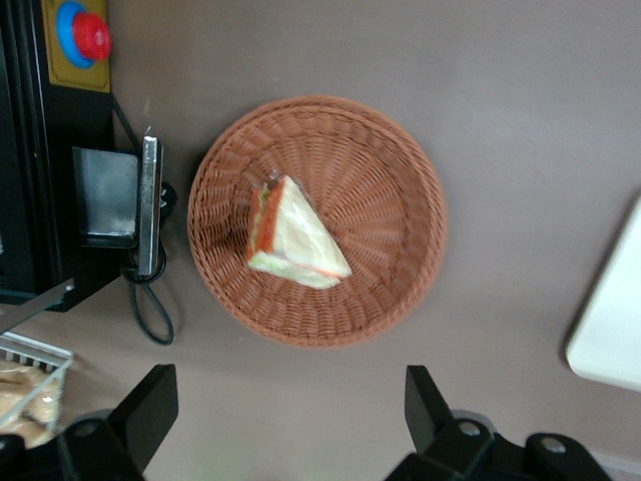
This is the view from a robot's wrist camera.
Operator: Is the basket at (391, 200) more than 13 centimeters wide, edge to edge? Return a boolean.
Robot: True
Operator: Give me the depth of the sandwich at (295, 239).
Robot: Around 40.1 centimeters.
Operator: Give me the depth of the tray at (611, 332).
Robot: 51.2 centimeters from the camera.
